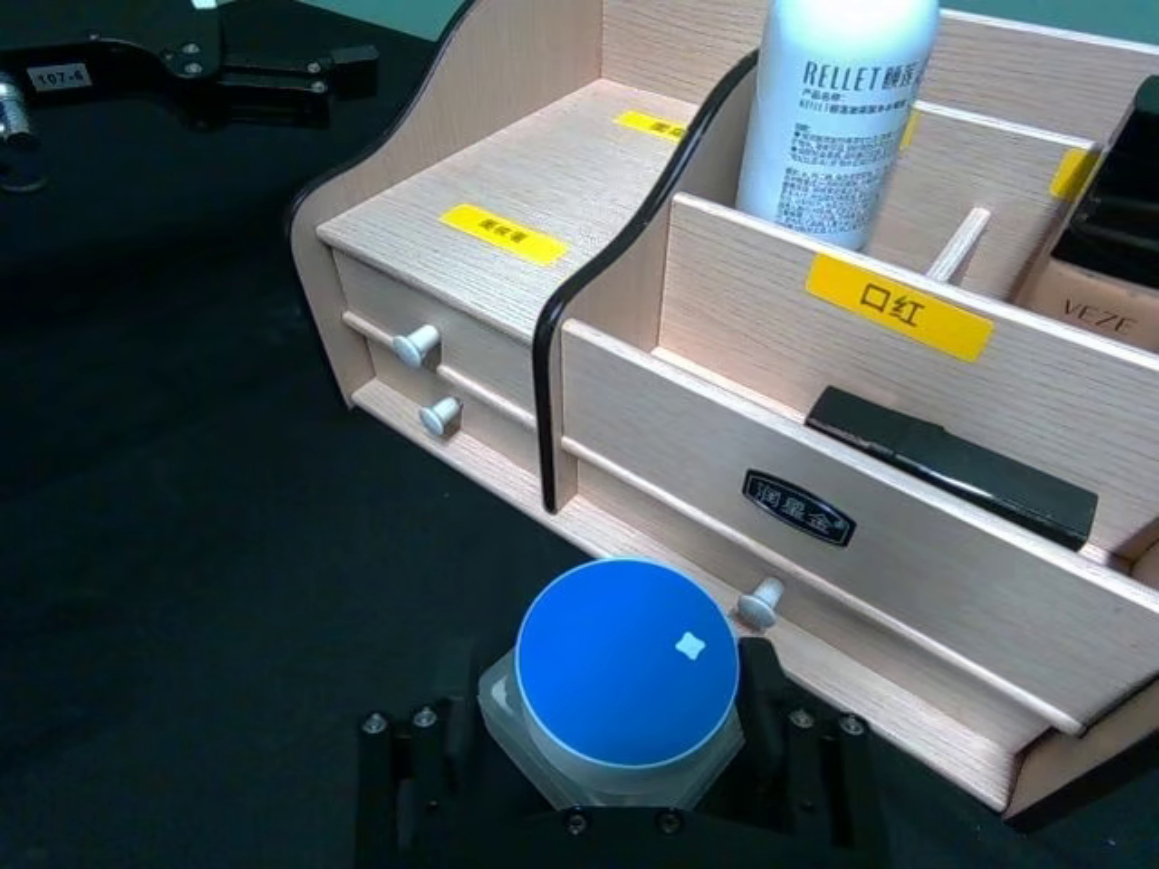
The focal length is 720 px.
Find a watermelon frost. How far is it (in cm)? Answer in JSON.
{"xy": [625, 661], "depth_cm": 16.9}
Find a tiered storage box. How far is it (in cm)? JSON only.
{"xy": [545, 163], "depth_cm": 28.3}
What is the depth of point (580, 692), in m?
0.164
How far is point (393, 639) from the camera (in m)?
0.232
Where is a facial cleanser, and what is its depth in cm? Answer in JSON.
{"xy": [842, 109], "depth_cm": 18.6}
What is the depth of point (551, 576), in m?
0.247
